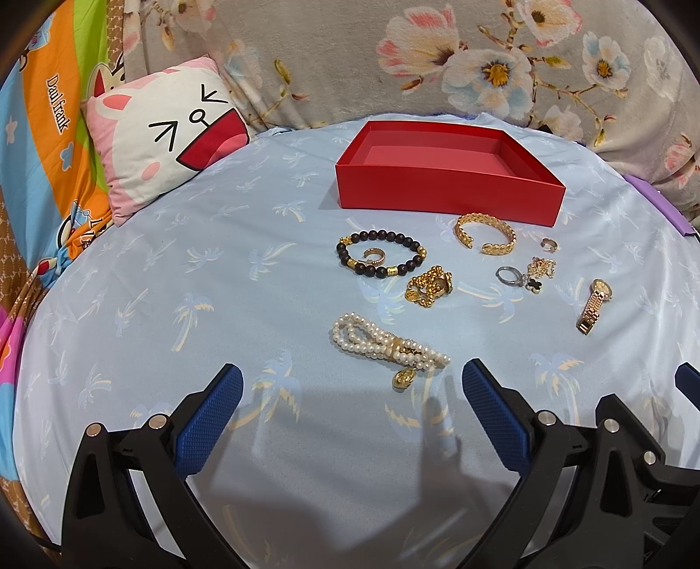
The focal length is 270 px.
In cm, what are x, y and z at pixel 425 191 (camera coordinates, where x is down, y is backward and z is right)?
(-9.0, -24.5, 7.4)

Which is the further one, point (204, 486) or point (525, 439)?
point (204, 486)

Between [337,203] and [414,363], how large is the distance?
0.674 ft

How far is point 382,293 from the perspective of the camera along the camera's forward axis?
185 millimetres

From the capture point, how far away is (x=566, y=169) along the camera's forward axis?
1.095ft

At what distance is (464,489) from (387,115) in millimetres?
654

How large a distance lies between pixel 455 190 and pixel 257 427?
253 mm

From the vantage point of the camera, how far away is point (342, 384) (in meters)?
0.140

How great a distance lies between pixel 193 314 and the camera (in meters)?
0.186

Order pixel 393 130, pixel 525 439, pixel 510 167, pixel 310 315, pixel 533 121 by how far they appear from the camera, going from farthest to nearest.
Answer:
pixel 533 121
pixel 393 130
pixel 510 167
pixel 310 315
pixel 525 439

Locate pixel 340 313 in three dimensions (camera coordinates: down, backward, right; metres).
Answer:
(0.019, -0.176, -0.007)

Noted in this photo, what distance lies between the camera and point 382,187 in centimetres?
25.1

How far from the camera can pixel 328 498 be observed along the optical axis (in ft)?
0.314

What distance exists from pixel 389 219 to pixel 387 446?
20.3cm

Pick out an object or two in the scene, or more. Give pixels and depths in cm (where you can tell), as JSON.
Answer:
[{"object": "dark bead bracelet", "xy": [379, 253]}, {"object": "pearl bracelet", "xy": [384, 343]}, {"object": "empty red box", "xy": [446, 193], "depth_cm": 24.1}, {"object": "silver ring", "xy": [508, 274]}, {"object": "purple strip", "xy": [656, 204]}, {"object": "gold cuff", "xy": [485, 233], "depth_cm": 22.8}]

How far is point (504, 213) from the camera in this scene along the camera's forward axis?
24.0cm

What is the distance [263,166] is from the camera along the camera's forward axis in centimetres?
41.7

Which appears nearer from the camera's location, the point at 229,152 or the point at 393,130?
the point at 393,130
